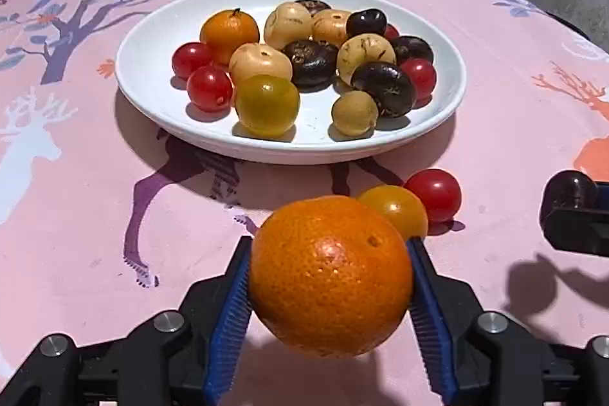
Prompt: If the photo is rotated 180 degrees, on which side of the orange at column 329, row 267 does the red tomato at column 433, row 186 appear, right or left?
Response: Left.

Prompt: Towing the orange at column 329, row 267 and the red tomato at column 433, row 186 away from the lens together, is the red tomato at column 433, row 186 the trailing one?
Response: No.

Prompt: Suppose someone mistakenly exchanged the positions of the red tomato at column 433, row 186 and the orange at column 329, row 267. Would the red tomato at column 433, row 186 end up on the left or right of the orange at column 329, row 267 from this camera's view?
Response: Left.

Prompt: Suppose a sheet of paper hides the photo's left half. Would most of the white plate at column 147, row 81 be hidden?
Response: Yes.

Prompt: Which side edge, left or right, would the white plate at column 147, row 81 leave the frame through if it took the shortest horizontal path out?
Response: Left.

